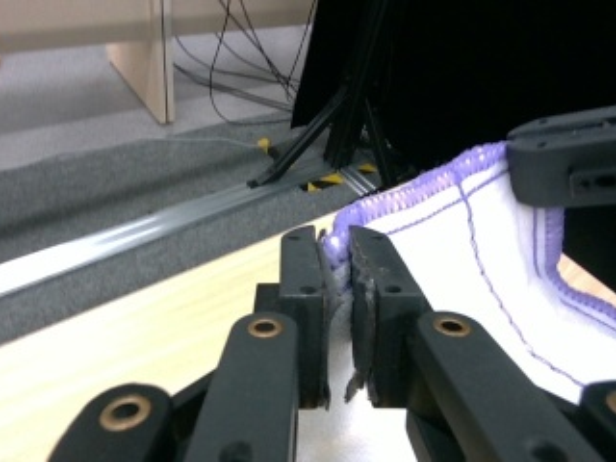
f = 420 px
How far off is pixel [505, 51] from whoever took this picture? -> 0.98 m or so.
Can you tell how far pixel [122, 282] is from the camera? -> I'd estimate 1.05 m.
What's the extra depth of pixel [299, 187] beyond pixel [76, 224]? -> 0.29 m farther.
